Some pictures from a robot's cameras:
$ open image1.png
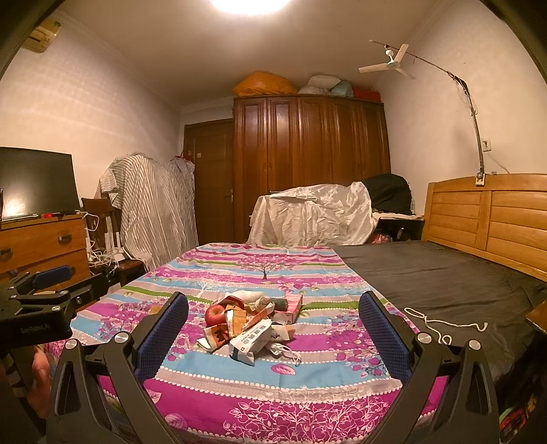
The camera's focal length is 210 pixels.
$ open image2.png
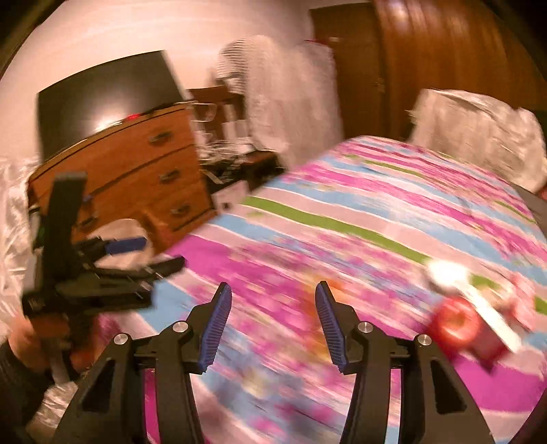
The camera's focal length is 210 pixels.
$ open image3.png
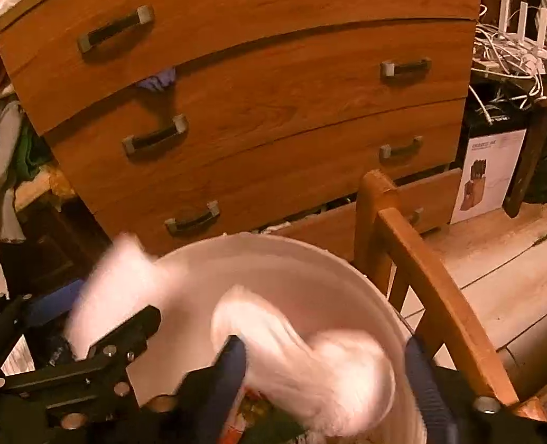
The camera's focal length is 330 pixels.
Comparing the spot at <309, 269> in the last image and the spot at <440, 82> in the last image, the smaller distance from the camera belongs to the spot at <309, 269> in the last image.
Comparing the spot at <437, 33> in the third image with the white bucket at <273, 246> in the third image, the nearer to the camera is the white bucket at <273, 246> in the third image.
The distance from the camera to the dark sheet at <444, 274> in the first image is 0.74 metres.
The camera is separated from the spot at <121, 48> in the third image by 0.35 metres.
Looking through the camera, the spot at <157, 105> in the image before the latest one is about 0.84 metres away.
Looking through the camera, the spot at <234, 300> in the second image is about 0.27 metres away.
